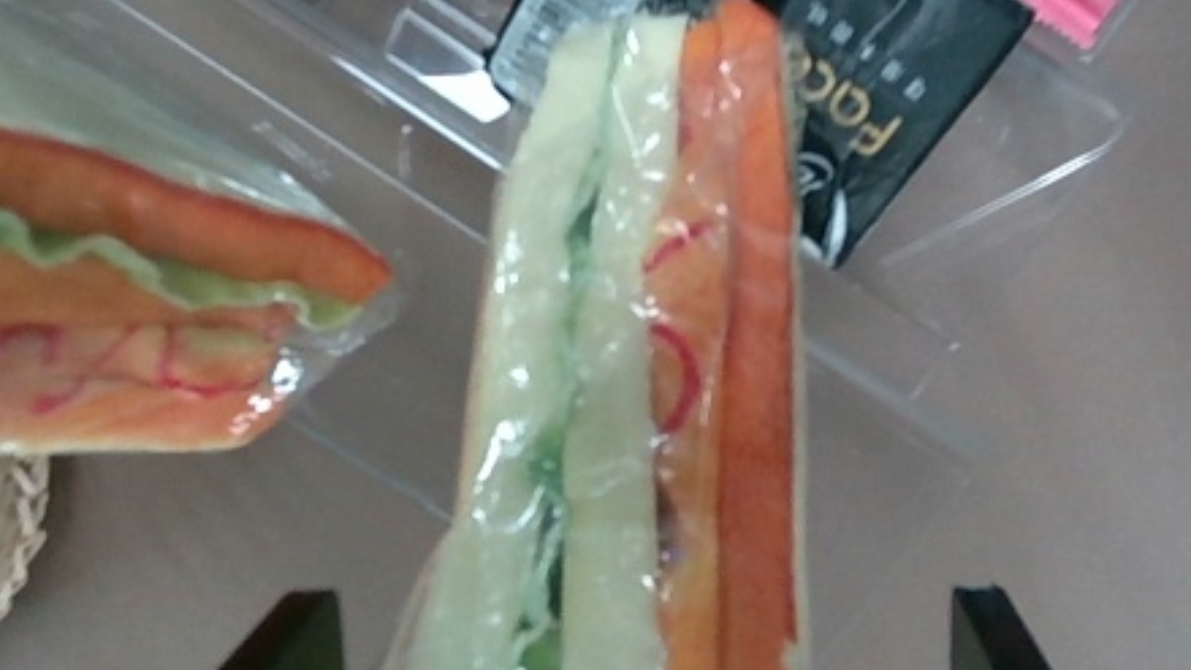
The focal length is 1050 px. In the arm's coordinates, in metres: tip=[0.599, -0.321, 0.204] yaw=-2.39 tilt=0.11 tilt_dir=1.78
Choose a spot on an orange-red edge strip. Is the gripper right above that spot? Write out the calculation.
Orange-red edge strip: pixel (760, 484)
Where the gripper would land: (657, 599)
Gap right in the image ≈ 0.016 m
Gap up in the image ≈ 0.020 m
Image right, in the arm's axes = (cos(yaw), sin(yaw)) = (cos(-2.39), sin(-2.39)) = (-0.731, -0.683)
Image up, in the arm's axes = (-sin(yaw), cos(yaw)) = (0.683, -0.731)
Move = gap right · image right + gap up · image up = 0.016 · (-0.731, -0.683) + 0.020 · (0.683, -0.731) = (0.002, -0.026) m
Goal = tip + move = (0.599, -0.321) + (0.002, -0.026) = (0.601, -0.347) m
Distance to move = √(0.002² + (-0.026)²) = 0.026 m
Lined up (within 0.02 m)? 0.026 ≥ 0.02, so no
